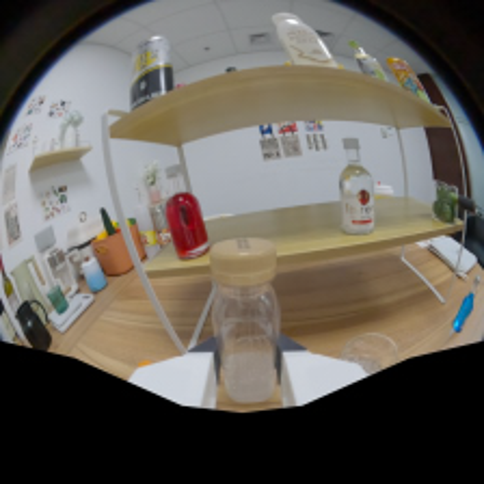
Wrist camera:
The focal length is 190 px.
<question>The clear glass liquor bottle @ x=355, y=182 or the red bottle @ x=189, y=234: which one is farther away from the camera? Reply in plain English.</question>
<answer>Looking at the clear glass liquor bottle @ x=355, y=182 and the red bottle @ x=189, y=234, the one further back is the red bottle.</answer>
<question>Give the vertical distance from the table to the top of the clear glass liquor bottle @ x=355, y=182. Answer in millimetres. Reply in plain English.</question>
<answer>Measured up from the table, the highest point of the clear glass liquor bottle @ x=355, y=182 is at 251 mm.</answer>
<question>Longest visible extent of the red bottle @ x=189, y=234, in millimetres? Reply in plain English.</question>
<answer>The longest measurement of the red bottle @ x=189, y=234 is around 67 mm.</answer>
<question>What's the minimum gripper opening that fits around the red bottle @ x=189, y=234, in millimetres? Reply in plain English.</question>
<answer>The real-world width of the red bottle @ x=189, y=234 is close to 36 mm.</answer>
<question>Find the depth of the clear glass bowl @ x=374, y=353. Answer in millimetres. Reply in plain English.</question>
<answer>The depth at the clear glass bowl @ x=374, y=353 is 134 mm.</answer>
